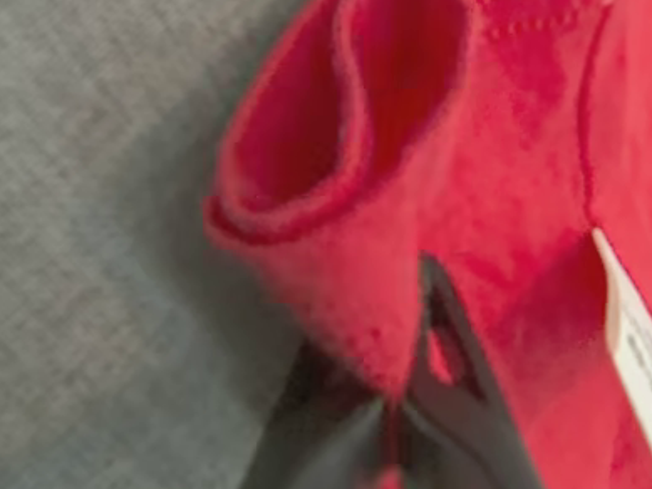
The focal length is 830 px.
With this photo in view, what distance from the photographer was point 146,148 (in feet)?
0.255

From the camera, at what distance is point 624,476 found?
158 mm

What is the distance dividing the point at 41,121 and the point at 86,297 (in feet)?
0.056

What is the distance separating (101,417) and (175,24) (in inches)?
1.53

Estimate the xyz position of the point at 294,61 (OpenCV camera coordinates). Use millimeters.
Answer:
(-3, -19, 86)

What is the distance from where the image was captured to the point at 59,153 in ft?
0.238

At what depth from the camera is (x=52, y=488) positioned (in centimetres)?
8.1

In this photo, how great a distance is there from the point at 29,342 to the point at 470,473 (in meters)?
0.041

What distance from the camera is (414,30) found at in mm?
94

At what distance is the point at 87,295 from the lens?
0.254 feet

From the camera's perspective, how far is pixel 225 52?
8.1 cm

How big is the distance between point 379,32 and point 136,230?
3.6 cm

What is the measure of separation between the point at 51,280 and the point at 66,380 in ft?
0.034

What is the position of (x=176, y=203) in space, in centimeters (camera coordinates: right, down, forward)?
(-1.4, -0.4, 8.1)

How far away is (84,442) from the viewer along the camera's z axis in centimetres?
8.1

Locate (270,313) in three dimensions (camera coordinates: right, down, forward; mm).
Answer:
(-6, 8, 93)

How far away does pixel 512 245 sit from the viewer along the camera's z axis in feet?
0.389

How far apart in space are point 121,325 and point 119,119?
0.020 m
